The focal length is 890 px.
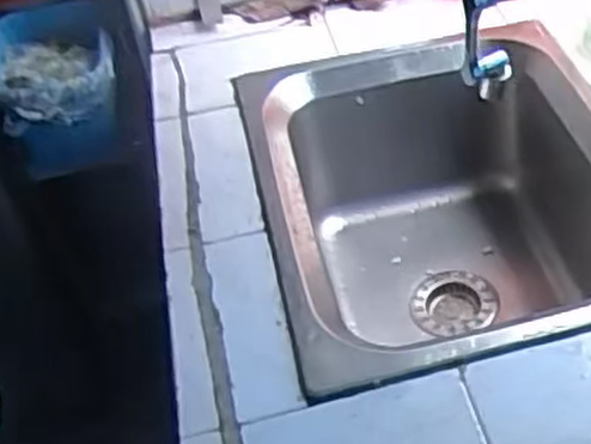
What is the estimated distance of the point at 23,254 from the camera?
1.32 m

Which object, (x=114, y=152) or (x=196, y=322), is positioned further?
(x=114, y=152)

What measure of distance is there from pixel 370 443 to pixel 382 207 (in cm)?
50.6

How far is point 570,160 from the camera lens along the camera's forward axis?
42.66 inches

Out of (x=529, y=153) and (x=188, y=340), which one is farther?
(x=529, y=153)

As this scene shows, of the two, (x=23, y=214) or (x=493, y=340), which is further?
(x=23, y=214)

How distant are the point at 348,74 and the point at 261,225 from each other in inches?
10.43

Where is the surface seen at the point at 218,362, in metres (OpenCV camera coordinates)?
(-0.064, 0.121, 0.790)

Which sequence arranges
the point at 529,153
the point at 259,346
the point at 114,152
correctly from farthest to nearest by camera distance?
1. the point at 114,152
2. the point at 529,153
3. the point at 259,346

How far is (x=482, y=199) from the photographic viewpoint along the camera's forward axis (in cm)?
116.2

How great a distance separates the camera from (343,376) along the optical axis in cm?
75.2

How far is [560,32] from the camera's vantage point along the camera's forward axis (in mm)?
1107

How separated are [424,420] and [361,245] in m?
0.44

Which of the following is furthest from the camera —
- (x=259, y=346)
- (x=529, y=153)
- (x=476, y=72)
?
(x=529, y=153)

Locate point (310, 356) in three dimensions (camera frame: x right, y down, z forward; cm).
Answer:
(1.4, 11.5, 76.9)

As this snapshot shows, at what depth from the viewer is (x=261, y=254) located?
882mm

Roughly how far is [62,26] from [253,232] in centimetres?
52.6

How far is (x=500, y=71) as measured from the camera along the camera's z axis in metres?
0.74

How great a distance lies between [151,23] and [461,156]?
1.429 ft

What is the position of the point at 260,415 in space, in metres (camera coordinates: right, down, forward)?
(-0.027, 0.159, 0.746)

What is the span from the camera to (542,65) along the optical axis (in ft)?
3.38

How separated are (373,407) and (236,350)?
0.448ft

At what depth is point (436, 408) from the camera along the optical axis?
722 millimetres
